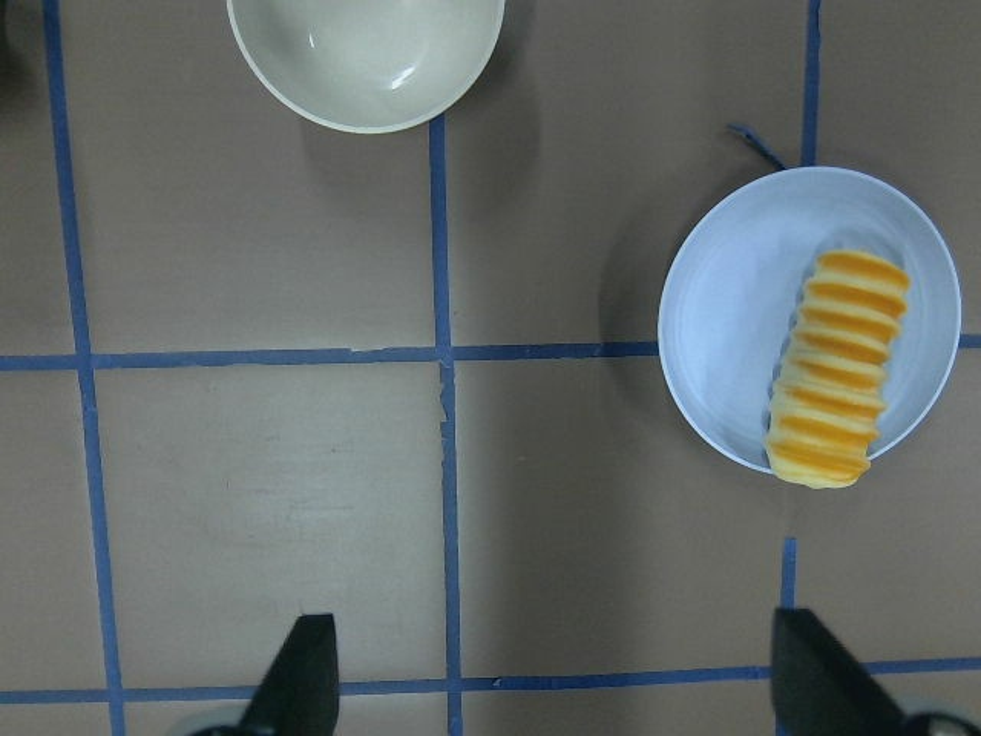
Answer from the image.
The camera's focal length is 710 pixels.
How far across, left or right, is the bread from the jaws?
right by 0.19 metres
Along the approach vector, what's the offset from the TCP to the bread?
roughly 0.28 metres
